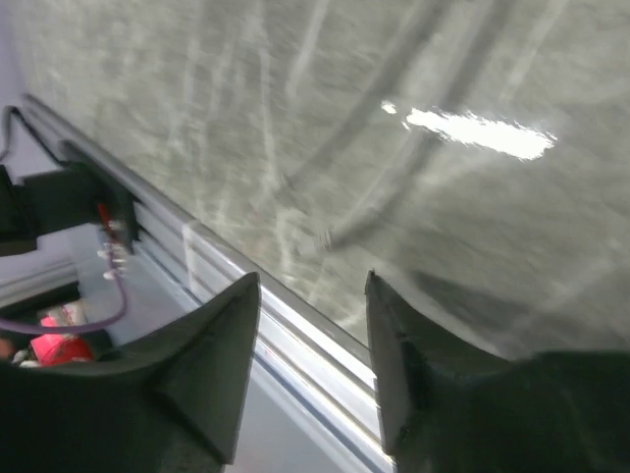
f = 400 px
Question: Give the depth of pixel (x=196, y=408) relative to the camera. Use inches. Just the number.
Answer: 3.2

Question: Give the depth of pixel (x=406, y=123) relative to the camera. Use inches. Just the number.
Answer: 5.3

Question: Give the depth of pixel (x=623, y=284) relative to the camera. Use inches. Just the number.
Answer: 4.0

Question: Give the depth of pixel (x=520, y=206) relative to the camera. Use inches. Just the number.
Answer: 4.5

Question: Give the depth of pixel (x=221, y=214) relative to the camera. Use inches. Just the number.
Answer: 10.1

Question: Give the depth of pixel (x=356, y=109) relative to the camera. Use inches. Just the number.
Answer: 5.9

